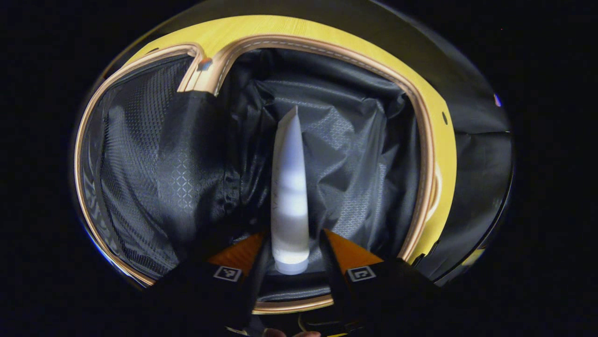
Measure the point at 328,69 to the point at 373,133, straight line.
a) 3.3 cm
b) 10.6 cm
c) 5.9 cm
b
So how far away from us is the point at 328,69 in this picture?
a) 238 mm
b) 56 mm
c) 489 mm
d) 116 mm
d
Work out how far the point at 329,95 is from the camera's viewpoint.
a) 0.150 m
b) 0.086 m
a
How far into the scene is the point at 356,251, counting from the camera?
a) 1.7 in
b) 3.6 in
b
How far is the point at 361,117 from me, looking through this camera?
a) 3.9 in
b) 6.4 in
b
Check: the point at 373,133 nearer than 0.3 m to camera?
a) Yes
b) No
a
